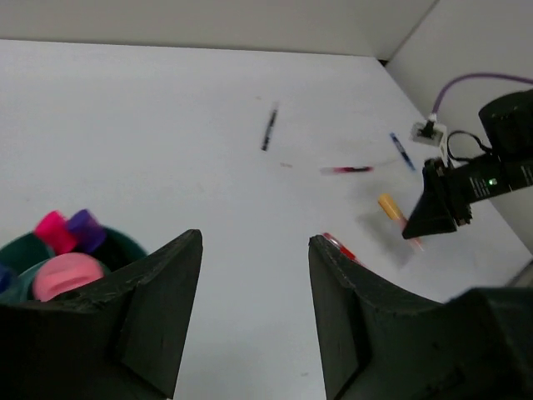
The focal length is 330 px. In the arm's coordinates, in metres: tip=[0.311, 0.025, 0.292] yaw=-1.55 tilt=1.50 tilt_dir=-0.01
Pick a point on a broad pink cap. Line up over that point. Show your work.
Broad pink cap: pixel (69, 271)
Going straight down, the gripper lands at: (167, 352)
Gap right in the picture ≈ -0.092 m
Gap up in the picture ≈ 0.017 m
Picture right, in the arm's axes = (cos(yaw), sin(yaw)) = (cos(-1.55), sin(-1.55)) = (0.021, -1.000)
Picture up, in the arm's axes = (-sin(yaw), cos(yaw)) = (1.000, 0.021)
Move = gap right · picture right + gap up · picture up = -0.092 · (0.021, -1.000) + 0.017 · (1.000, 0.021) = (0.015, 0.092) m
Target = tip + move = (0.311, 0.025) + (0.015, 0.092) = (0.326, 0.117) m
Length of the move = √(0.015² + 0.092²) = 0.093 m
Lined up before the move (within 0.02 m)? 0.093 ≥ 0.02, so no
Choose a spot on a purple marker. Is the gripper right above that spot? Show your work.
Purple marker: pixel (92, 237)
Going straight down, the gripper lands at: (167, 352)
Gap right in the picture ≈ -0.096 m
Gap up in the picture ≈ 0.072 m
Picture right, in the arm's axes = (cos(yaw), sin(yaw)) = (cos(-1.55), sin(-1.55)) = (0.021, -1.000)
Picture up, in the arm's axes = (-sin(yaw), cos(yaw)) = (1.000, 0.021)
Move = gap right · picture right + gap up · picture up = -0.096 · (0.021, -1.000) + 0.072 · (1.000, 0.021) = (0.070, 0.098) m
Target = tip + move = (0.311, 0.025) + (0.070, 0.098) = (0.381, 0.123) m
Length of the move = √(0.070² + 0.098²) = 0.120 m
Lined up (within 0.02 m)? 0.120 ≥ 0.02, so no
